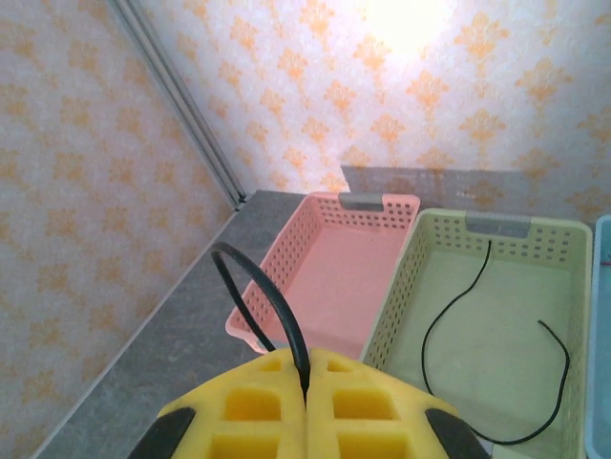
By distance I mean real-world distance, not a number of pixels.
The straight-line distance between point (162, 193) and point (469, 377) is 655 mm.
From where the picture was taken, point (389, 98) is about 568 mm away.
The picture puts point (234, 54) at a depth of 649 mm.
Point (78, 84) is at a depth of 624 mm.
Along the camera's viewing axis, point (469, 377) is 444 mm out.
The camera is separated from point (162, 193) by 784 mm.
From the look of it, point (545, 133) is 494 mm from the camera.
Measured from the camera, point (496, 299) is 501 mm away.
